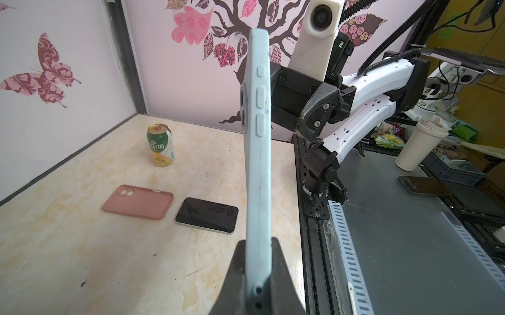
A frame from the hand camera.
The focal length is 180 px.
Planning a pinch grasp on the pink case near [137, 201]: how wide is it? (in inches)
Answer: Somewhere near 3.1 in.
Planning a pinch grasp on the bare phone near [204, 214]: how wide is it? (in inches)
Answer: Somewhere near 2.7 in.
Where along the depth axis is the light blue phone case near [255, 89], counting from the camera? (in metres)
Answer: Roughly 0.091 m.
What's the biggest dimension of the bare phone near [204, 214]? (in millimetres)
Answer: Probably 147 mm.
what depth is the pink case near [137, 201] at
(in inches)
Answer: 18.0 in.
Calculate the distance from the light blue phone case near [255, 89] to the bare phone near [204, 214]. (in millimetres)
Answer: ~423 mm
